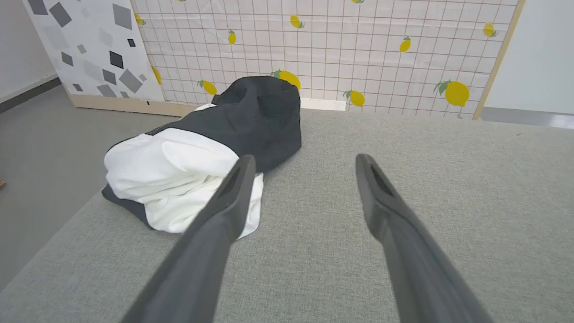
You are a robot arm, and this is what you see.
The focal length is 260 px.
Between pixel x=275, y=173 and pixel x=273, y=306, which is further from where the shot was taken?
Pixel x=275, y=173

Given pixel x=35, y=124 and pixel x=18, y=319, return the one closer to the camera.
Pixel x=18, y=319

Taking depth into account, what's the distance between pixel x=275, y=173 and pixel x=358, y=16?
654 millimeters

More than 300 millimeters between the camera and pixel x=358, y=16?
Yes

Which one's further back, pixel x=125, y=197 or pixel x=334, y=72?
Pixel x=334, y=72

